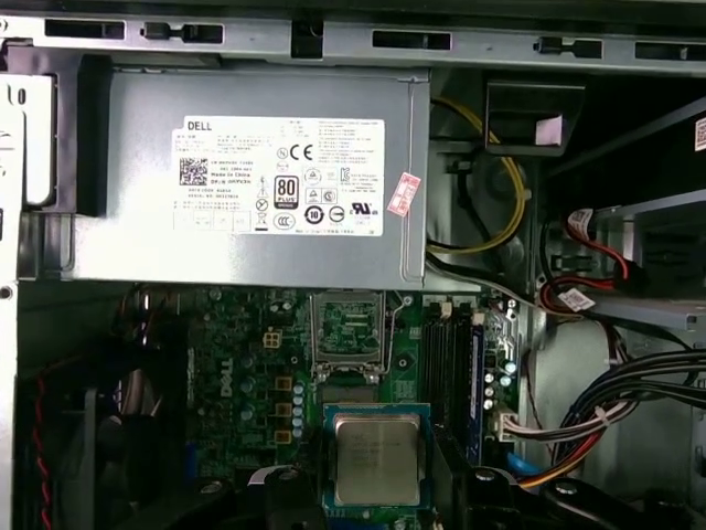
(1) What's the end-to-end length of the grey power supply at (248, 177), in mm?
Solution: About 115 mm
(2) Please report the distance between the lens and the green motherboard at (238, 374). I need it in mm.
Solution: About 299 mm
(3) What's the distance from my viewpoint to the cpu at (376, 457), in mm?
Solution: About 149 mm
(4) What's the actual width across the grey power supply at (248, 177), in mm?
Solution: About 78 mm
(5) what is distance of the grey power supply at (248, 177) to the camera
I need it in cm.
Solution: About 15.8 cm
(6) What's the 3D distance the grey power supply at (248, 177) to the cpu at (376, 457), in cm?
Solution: About 10.8 cm
